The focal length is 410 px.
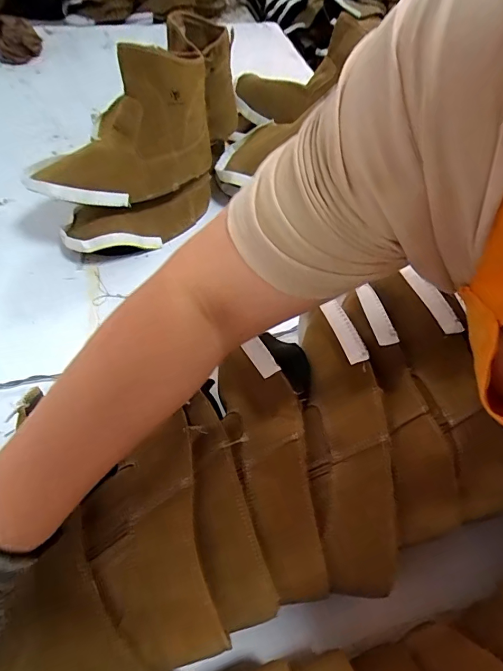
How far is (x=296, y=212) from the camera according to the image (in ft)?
0.763

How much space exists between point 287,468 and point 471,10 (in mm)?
284

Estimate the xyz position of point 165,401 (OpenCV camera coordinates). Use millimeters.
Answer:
(-61, 47, 293)

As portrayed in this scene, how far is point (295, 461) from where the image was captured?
12.61 inches

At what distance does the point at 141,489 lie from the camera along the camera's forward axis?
0.316 meters

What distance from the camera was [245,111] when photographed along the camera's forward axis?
81.2 cm

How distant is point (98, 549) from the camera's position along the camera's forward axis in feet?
0.978

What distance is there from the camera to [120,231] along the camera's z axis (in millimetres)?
609

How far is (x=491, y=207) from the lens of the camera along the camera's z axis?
0.619 feet

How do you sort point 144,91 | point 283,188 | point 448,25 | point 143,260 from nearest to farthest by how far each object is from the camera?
point 448,25
point 283,188
point 144,91
point 143,260

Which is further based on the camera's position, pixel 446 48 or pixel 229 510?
pixel 229 510

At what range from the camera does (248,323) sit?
0.296 meters

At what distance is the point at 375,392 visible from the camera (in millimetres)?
366

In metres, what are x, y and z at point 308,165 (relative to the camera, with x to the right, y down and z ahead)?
(0.031, -0.093, 0.227)

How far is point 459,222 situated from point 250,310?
5.45 inches

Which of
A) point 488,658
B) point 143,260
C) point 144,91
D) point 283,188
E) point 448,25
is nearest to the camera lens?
point 448,25

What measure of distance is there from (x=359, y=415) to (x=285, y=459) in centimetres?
8.2

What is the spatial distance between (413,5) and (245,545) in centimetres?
32.9

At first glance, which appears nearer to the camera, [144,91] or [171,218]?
[144,91]

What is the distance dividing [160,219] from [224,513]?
1.593 ft

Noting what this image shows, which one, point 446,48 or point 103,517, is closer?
point 446,48

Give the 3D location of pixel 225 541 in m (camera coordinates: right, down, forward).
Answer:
(-0.019, 0.150, 0.300)

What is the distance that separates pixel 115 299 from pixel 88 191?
0.152 meters
